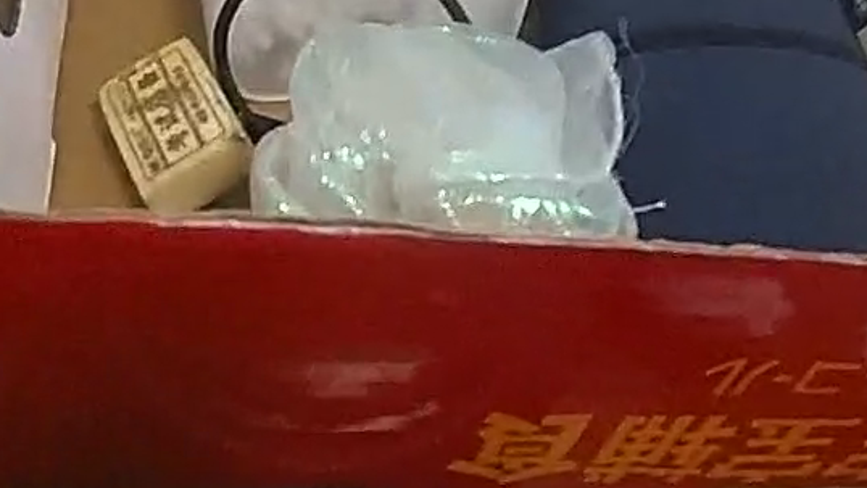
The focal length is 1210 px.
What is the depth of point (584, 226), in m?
0.16
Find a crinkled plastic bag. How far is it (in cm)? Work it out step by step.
Pixel: (468, 129)
Edges: (292, 119), (622, 139)
Apparent size = √((622 - 292)² + (139 - 119)²) = 331 px
Actual size ≈ 4.8 cm
Depth = focal length · actual size / apparent size = 1210 · 4.8 / 331 = 17.5 cm
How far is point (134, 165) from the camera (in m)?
0.22
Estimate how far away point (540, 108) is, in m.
0.17
